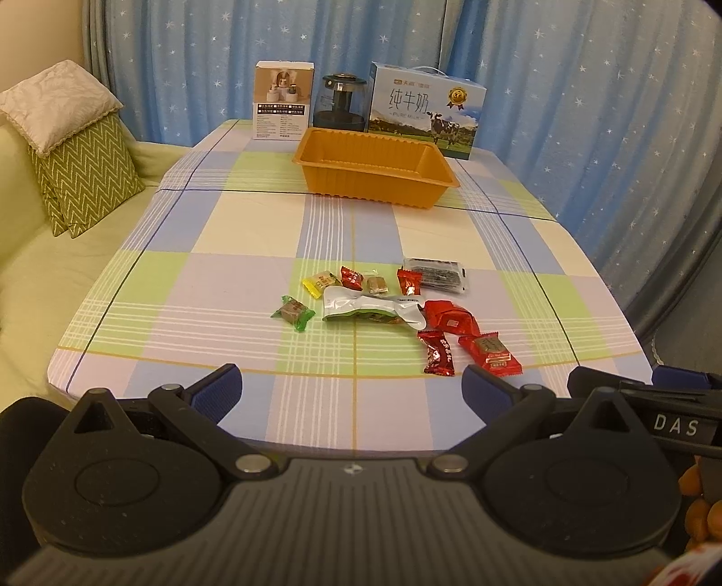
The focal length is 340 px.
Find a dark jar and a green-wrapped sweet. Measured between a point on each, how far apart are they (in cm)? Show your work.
Dark jar: at (340, 102), depth: about 70.4 cm
Green-wrapped sweet: at (292, 312), depth: about 34.8 cm
Difference across the image: about 45.8 cm
Depth difference = 70.4 - 34.8 = 35.6 cm
Distance = sqrt(difference across the image^2 + depth difference^2) = sqrt(45.8^2 + 35.6^2) = 58.0 cm
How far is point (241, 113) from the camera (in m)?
1.057
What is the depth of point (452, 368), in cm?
33.2
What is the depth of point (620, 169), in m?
0.847
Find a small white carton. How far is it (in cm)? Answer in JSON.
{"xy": [282, 102], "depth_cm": 67.4}
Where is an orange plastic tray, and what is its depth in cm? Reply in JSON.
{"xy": [361, 185], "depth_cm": 52.8}
